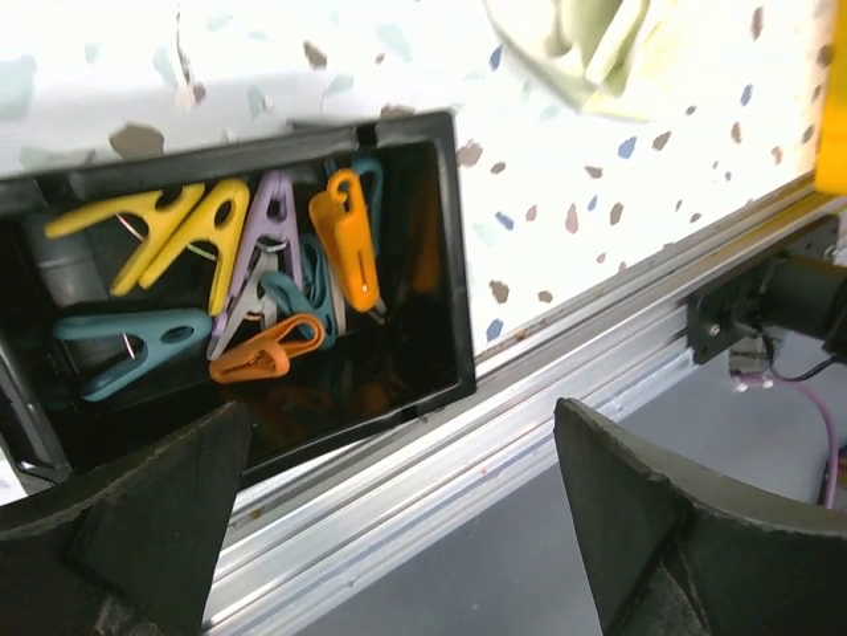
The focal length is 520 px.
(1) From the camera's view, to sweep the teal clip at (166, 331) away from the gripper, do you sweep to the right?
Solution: No.
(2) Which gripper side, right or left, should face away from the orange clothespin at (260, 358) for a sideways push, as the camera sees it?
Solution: Right.
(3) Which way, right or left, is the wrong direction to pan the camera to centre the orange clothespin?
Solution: Right.
